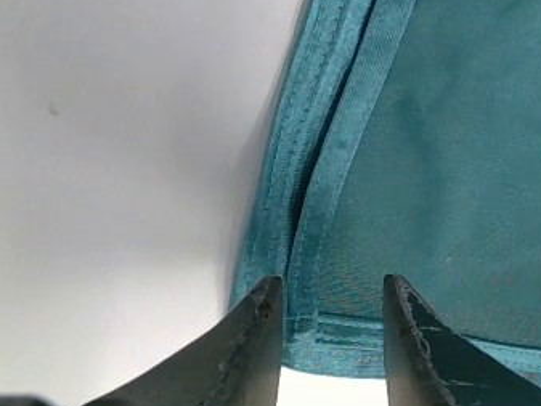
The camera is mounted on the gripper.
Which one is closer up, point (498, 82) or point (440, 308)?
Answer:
point (498, 82)
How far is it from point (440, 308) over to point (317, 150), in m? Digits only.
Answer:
0.064
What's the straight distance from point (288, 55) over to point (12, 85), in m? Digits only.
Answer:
0.059
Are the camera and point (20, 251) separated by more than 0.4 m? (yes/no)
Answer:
no
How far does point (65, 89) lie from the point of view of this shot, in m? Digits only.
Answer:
0.141
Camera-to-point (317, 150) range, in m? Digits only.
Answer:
0.151
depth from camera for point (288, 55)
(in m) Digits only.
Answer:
0.141
